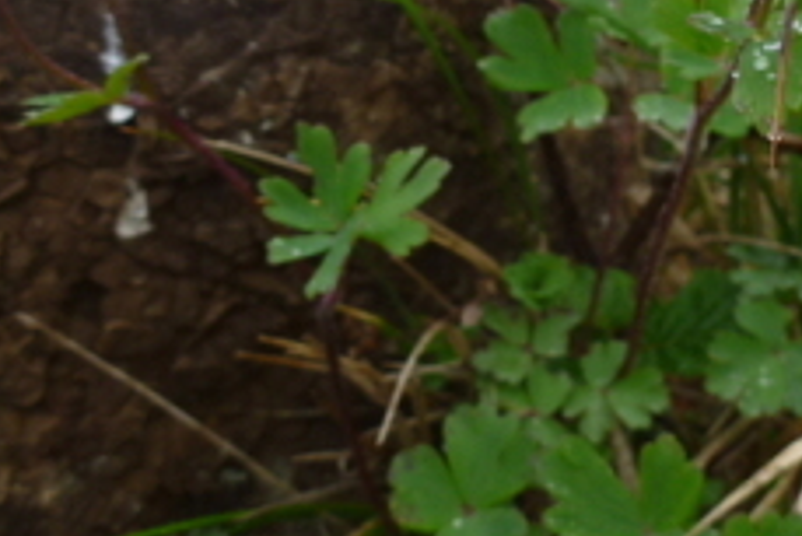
Between the point at x=57, y=204 and the point at x=492, y=208, which is further from where the shot was taken?

point at x=492, y=208

What is the depth value of the dead twig at x=162, y=404? (Unit: inches) Leave out the unit.

6.4

Need to know the nearer one: the point at x=106, y=499 or the point at x=730, y=201.

point at x=106, y=499

How far would I have to move to get from the point at x=492, y=208 to the dead twig at x=162, y=404 in a straight line? (Unit: inches) Leave out the unit.

2.1

What's the distance between the point at x=106, y=499 and the point at x=57, y=204? (Unit: inches) Leave out the unit.

1.5

